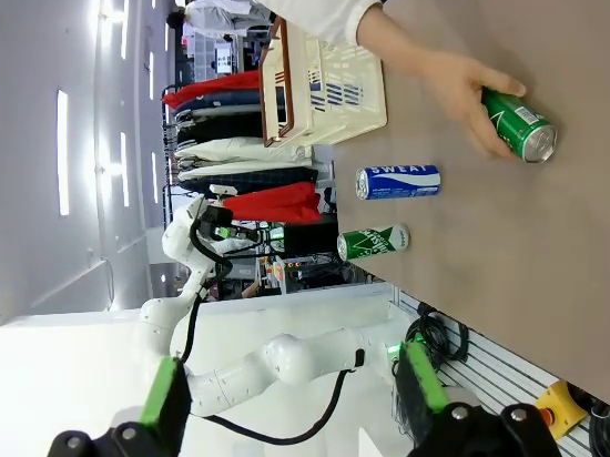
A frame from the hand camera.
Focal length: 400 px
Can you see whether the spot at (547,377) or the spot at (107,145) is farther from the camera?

The spot at (107,145)

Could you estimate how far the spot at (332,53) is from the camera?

Approx. 0.750 meters

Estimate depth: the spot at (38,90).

Approx. 2.438 meters

